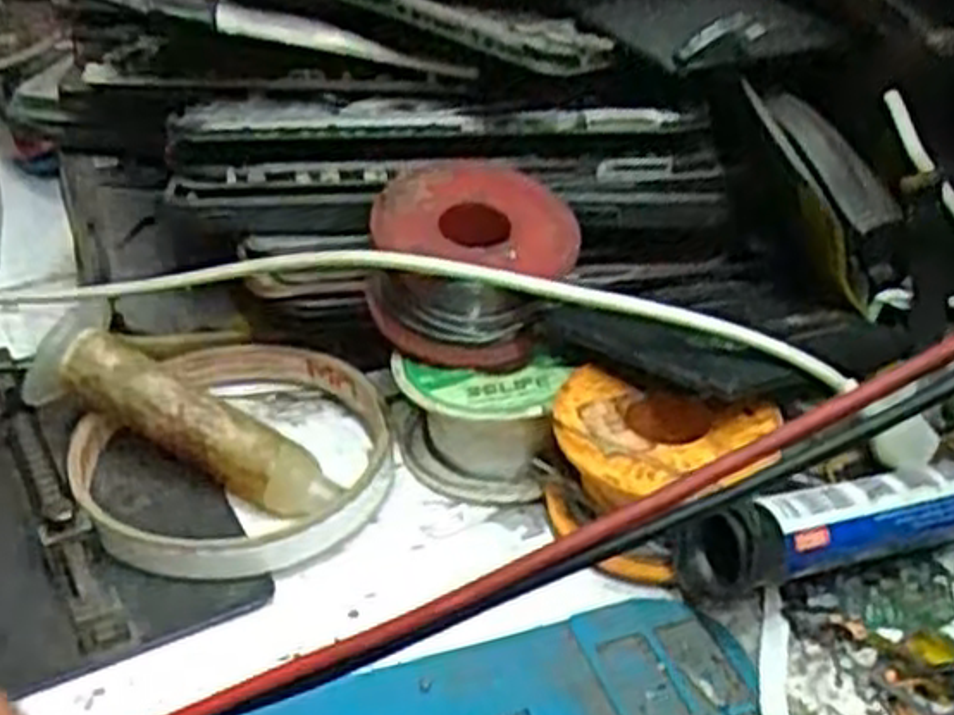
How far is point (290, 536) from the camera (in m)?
0.309
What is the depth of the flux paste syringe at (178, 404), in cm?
31.7
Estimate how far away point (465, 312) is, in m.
0.299
